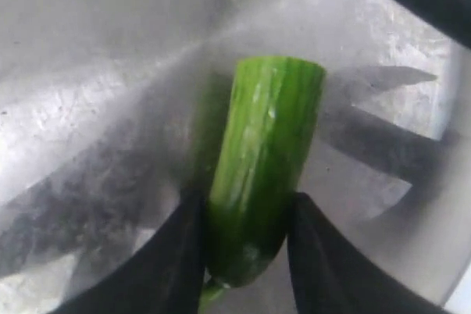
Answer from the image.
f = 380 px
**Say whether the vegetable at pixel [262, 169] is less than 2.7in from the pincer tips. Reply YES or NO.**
YES

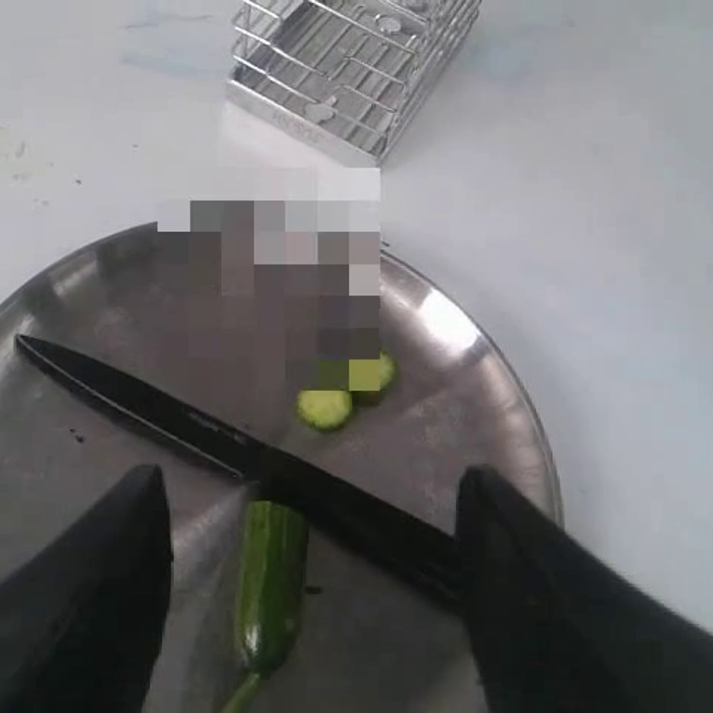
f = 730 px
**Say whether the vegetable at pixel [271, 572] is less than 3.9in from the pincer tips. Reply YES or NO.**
NO

